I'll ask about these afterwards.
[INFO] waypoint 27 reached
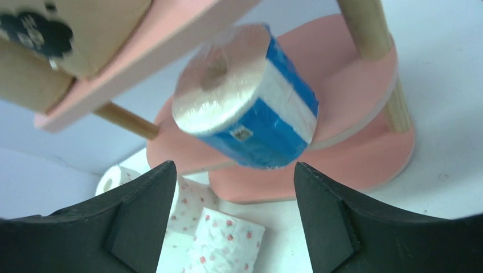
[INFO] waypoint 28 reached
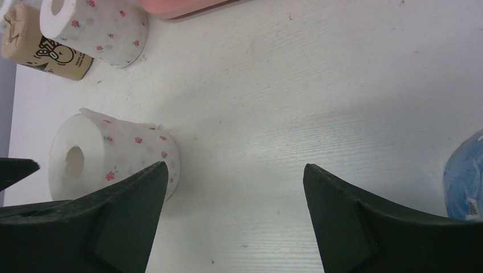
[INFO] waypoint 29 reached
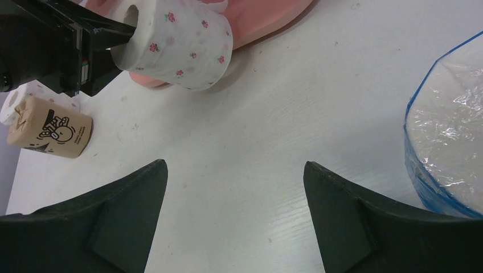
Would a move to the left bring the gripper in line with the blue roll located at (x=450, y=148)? nope
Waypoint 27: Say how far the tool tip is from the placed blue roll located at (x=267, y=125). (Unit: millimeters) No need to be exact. About 59 mm straight-line.
